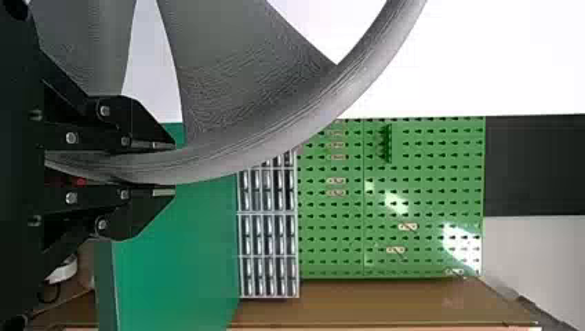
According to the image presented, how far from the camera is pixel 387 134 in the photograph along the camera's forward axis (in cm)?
120.7

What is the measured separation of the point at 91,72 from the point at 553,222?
1672 mm

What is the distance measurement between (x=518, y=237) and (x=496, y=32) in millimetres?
1264

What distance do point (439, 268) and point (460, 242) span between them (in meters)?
0.139

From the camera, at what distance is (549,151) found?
3.998 feet

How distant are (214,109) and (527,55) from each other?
39.0cm

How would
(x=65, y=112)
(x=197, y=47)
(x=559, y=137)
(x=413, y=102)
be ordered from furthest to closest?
1. (x=559, y=137)
2. (x=413, y=102)
3. (x=197, y=47)
4. (x=65, y=112)

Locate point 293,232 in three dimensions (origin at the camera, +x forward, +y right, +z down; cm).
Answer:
(109.7, -0.3, 23.6)

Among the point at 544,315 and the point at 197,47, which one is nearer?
the point at 197,47

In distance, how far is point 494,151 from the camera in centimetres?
122.6

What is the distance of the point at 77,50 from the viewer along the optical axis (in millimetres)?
148

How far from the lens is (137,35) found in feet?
1.206

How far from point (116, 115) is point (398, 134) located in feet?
3.940

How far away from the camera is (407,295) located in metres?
1.164

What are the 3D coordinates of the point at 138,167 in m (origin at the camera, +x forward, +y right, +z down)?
(0.122, -0.064, 0.000)

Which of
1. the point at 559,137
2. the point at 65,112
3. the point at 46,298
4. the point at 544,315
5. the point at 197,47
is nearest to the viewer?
the point at 65,112

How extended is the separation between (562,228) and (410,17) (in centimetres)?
162.1

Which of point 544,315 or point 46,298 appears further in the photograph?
point 544,315

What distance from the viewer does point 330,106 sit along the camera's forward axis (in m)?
0.116

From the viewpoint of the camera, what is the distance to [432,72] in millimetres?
354

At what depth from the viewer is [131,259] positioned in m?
0.438

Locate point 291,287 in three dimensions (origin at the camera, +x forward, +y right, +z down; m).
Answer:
(1.113, -0.008, 0.447)

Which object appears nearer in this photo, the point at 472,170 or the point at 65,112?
the point at 65,112
